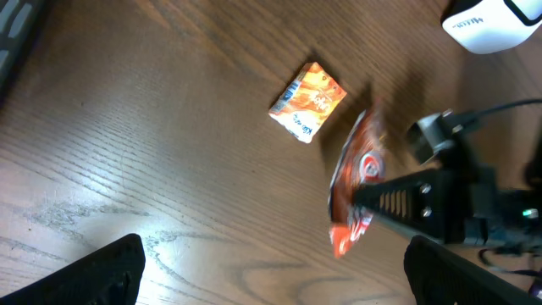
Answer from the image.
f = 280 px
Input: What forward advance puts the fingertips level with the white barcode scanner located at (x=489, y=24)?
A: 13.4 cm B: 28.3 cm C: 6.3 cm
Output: B
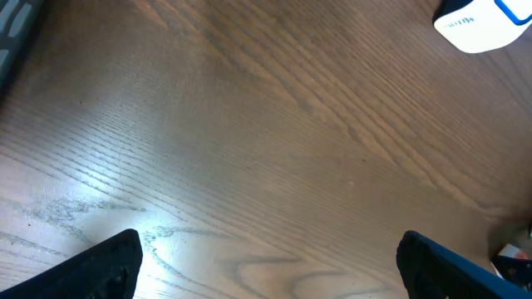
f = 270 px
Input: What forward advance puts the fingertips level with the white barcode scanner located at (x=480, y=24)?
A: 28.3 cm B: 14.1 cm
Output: A
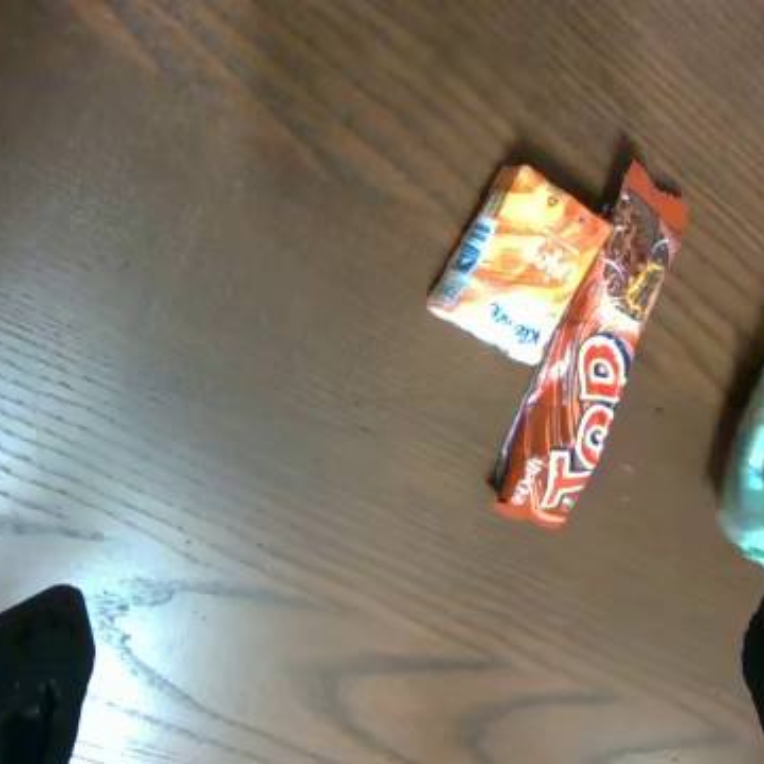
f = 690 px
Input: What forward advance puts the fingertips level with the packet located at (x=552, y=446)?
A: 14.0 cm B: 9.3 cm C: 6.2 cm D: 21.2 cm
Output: D
